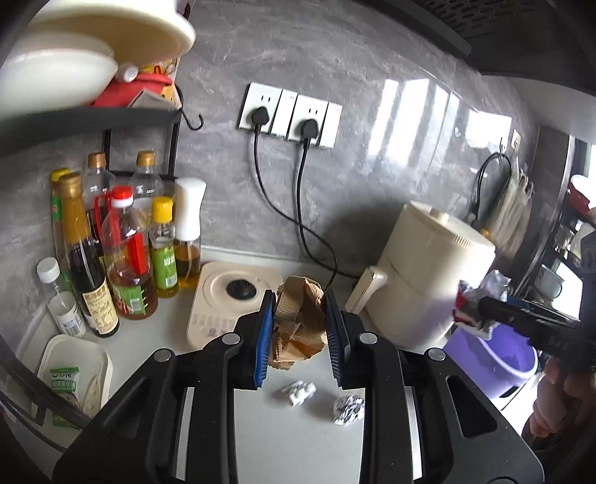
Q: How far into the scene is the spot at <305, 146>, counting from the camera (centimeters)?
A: 39.2 cm, roughly.
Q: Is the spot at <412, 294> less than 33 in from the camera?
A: yes
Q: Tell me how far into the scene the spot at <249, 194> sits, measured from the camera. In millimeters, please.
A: Somewhere near 430 mm.
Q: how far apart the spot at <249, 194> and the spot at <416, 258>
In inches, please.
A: ~13.0 in
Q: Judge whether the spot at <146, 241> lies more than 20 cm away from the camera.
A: yes
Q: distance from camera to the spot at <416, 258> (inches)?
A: The camera is 14.1 in from the spot at <416, 258>.
